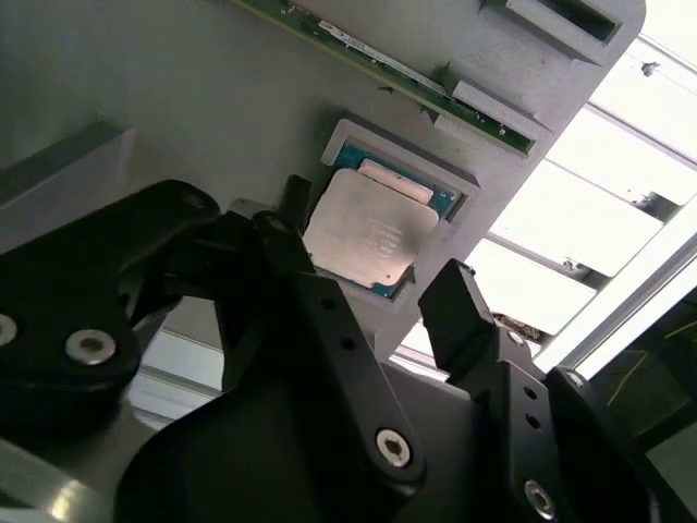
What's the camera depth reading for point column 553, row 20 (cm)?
11.6 cm.
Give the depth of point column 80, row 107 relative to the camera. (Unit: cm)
15.9 cm.
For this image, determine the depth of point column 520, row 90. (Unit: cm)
14.8 cm.
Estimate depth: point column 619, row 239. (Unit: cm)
18.5 cm.
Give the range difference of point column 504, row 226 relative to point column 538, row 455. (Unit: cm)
10.6 cm.
